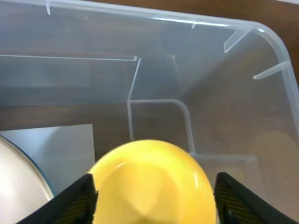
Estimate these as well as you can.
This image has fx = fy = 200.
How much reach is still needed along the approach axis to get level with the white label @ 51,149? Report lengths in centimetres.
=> Around 9.1 cm
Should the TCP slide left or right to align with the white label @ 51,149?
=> Left
